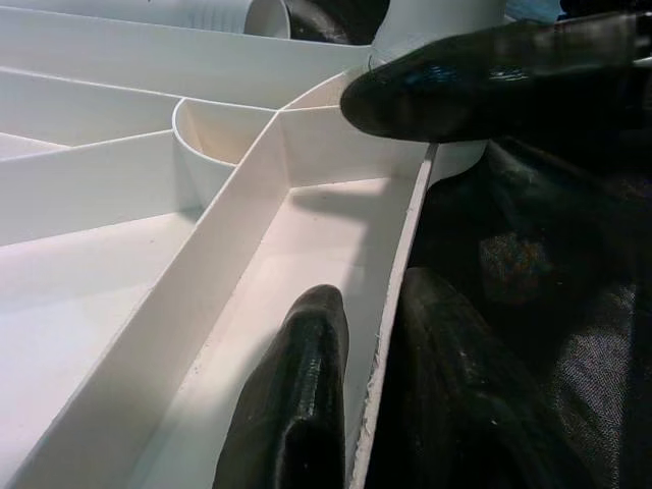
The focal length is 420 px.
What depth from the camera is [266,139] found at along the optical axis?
0.153 meters

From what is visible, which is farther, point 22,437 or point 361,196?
point 361,196

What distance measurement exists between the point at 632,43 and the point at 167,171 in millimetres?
149

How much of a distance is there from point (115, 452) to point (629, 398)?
0.123 meters

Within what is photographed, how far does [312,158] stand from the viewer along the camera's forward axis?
16.9cm

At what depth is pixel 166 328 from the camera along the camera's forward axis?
0.106m

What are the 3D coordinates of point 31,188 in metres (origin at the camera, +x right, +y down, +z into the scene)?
(-0.110, -0.021, 0.152)

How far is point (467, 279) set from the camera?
140mm

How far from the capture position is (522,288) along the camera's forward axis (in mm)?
135

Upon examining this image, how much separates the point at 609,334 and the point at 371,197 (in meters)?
0.091

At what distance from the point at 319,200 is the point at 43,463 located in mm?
123

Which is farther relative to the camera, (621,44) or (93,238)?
(93,238)

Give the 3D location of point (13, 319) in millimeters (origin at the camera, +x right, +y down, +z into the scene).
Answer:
(-108, 26, 141)

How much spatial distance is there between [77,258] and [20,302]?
2.4 centimetres

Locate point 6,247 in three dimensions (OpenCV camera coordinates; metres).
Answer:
(-0.128, 0.001, 0.163)

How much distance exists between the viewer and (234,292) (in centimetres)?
14.0

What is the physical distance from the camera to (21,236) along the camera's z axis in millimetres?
163

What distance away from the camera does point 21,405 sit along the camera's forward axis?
0.112 meters

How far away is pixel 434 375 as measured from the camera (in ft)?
0.218

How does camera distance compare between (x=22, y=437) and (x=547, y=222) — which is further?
(x=547, y=222)

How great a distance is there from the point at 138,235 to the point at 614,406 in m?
0.166
